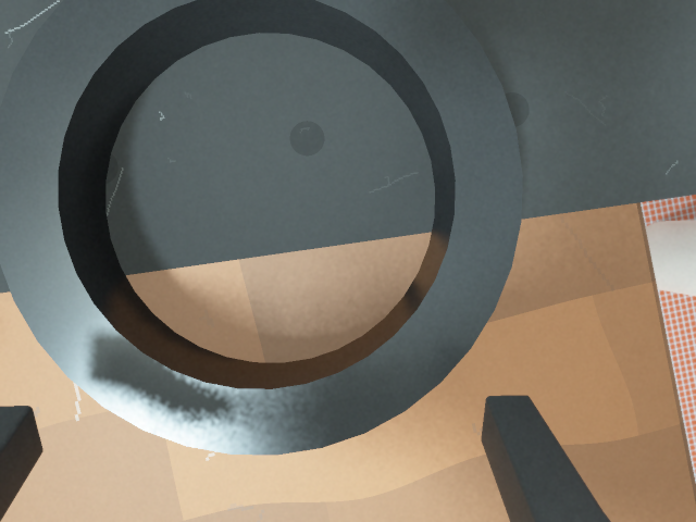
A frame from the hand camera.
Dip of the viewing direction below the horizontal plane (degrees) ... 87
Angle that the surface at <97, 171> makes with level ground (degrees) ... 90
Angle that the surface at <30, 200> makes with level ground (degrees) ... 0
